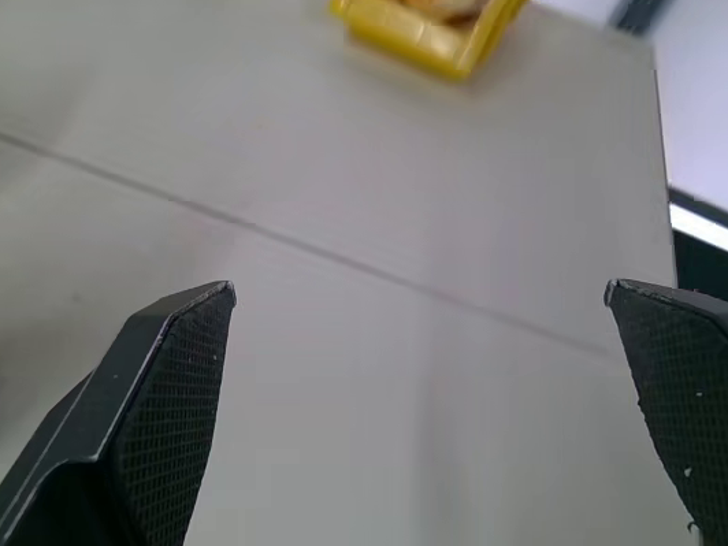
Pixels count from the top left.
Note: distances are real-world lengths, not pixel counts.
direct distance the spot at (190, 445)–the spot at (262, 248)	212 mm
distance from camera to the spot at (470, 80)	438 mm
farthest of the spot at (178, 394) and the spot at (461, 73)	the spot at (461, 73)
